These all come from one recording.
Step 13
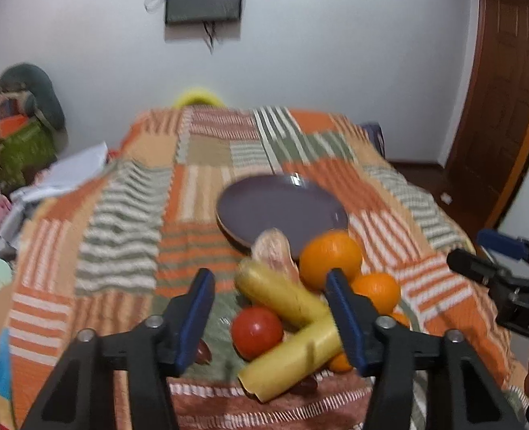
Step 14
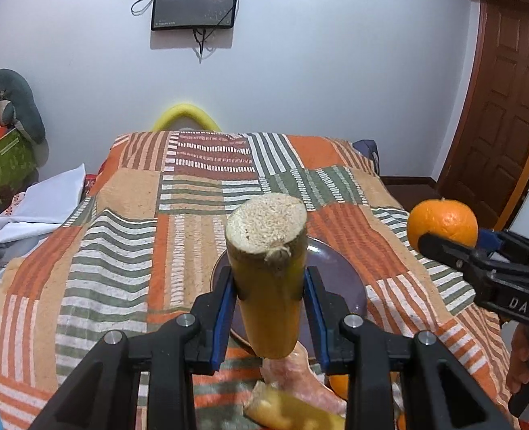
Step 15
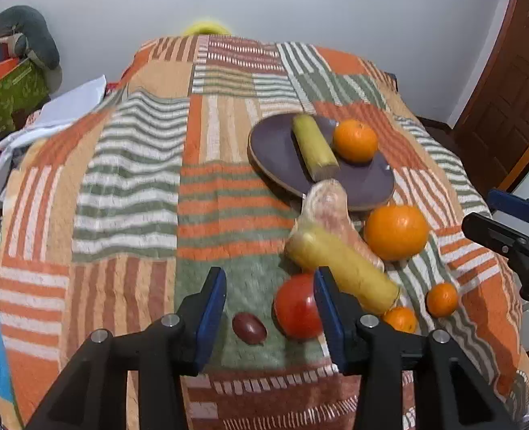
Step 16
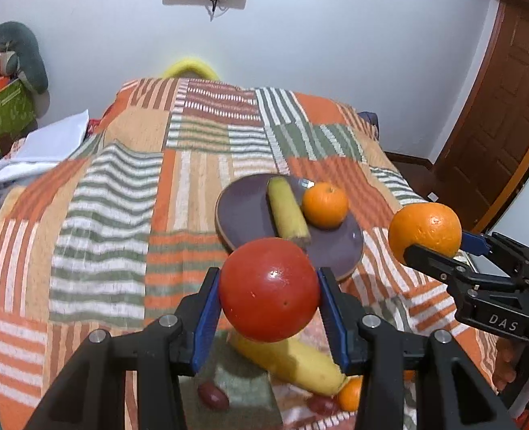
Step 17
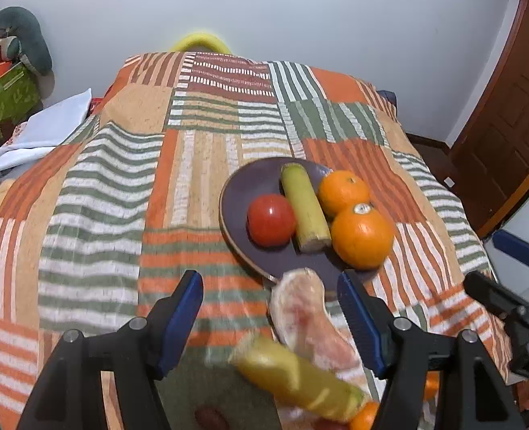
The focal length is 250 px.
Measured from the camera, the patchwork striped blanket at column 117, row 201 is 24 centimetres away.
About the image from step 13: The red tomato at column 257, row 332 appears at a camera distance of 19 centimetres.
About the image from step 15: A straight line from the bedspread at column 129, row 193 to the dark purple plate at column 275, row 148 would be 18 centimetres long.
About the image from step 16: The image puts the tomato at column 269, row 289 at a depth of 9 centimetres.
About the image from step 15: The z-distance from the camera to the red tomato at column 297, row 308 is 16 centimetres.
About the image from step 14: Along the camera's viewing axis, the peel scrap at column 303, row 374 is 19 centimetres out.
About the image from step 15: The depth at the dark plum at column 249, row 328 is 16 centimetres.
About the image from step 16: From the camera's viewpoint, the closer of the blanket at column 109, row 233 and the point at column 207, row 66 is the blanket at column 109, row 233.
